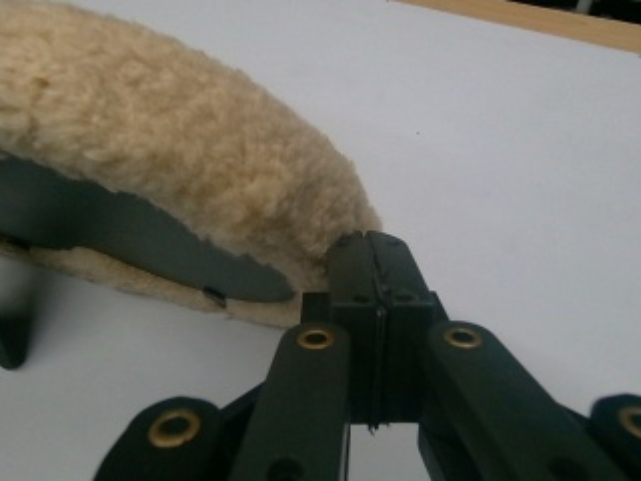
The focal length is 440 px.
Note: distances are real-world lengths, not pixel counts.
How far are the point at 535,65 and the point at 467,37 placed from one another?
0.060 metres

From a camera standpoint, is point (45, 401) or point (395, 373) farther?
point (45, 401)

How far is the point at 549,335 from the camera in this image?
0.565 feet

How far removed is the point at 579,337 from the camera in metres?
0.171

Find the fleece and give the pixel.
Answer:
[123, 129]

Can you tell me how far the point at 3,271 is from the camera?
0.681ft

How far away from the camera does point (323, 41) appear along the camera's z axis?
0.344 meters

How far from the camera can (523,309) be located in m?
0.181

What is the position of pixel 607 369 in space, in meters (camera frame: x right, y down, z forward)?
(0.109, 0.049, 0.162)

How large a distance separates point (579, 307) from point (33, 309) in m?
0.237

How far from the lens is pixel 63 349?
0.179 meters

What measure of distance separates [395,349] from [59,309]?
17.1 cm

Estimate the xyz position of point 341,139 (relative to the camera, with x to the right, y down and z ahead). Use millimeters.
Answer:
(13, -61, 264)

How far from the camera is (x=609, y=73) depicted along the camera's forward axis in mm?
303

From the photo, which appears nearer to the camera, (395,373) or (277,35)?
(395,373)

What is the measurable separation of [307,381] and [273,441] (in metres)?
0.012

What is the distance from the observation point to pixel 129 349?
17.8 centimetres
